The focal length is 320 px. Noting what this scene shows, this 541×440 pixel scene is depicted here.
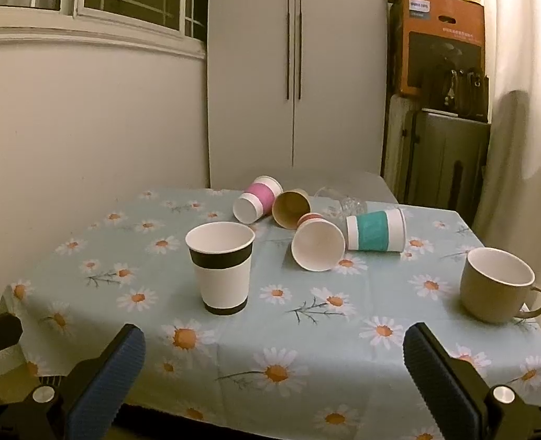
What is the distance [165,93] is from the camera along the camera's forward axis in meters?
1.39

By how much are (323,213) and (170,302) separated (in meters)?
0.30

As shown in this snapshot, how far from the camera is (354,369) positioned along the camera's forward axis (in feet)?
0.94

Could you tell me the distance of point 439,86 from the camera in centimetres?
111.7

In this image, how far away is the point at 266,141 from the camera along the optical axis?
1.80m

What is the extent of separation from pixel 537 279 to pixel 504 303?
2.625ft

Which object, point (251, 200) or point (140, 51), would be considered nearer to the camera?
point (251, 200)

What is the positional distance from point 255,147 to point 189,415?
1615mm

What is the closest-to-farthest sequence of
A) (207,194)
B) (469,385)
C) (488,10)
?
(469,385) → (207,194) → (488,10)

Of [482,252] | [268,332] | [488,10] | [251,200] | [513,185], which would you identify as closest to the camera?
[268,332]

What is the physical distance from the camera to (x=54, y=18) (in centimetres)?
63.3

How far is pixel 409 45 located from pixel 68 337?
157.1cm

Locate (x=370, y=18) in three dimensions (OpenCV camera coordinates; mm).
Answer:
(527, -1092, 1425)

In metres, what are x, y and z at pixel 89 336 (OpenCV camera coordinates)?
(-0.238, 0.150, 0.354)

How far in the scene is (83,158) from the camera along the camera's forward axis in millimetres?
923

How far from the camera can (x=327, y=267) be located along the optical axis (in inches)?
17.70

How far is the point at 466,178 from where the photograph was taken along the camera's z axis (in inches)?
44.89

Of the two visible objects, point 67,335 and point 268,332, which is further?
point 67,335

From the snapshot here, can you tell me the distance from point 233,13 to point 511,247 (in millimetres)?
1773

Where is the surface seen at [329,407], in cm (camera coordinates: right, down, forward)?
(6.4, 20.3, 30.4)

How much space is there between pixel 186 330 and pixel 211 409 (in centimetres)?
11.9

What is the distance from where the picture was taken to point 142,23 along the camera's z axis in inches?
42.34

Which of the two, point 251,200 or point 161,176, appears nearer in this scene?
point 251,200
